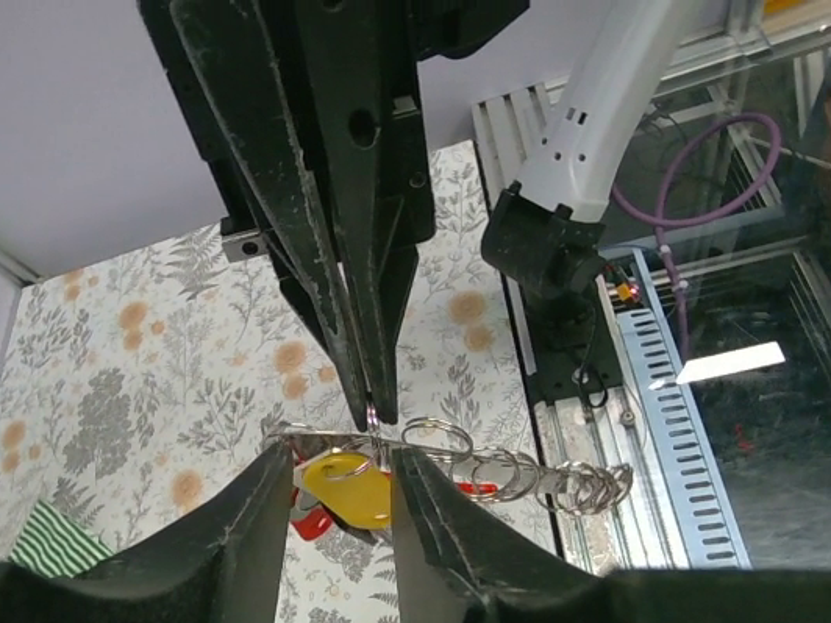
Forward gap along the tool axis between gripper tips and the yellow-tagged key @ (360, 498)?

11 millimeters

